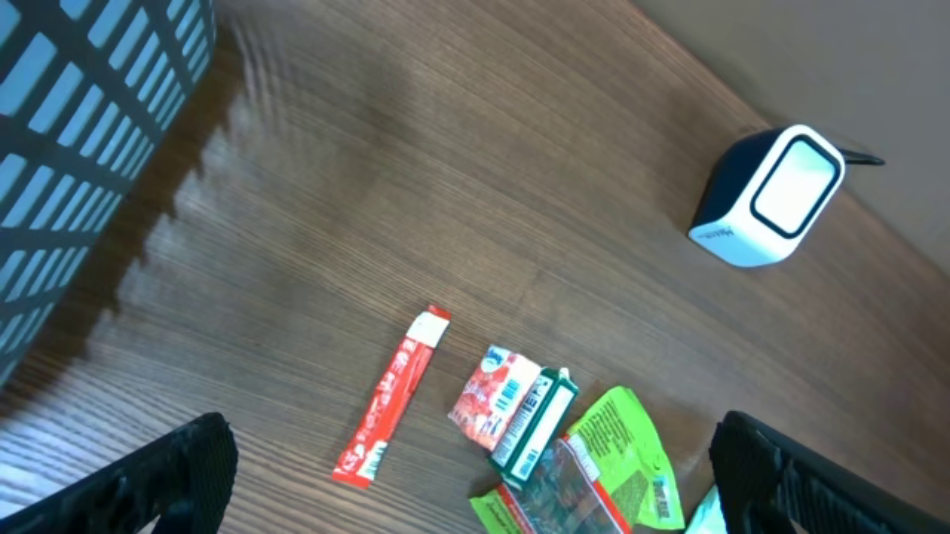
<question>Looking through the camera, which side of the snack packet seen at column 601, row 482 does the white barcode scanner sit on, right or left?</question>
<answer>right</answer>
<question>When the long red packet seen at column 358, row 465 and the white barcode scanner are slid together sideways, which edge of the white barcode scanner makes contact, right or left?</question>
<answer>left</answer>
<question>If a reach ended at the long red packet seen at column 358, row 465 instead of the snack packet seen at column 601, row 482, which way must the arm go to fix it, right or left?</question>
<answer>right</answer>
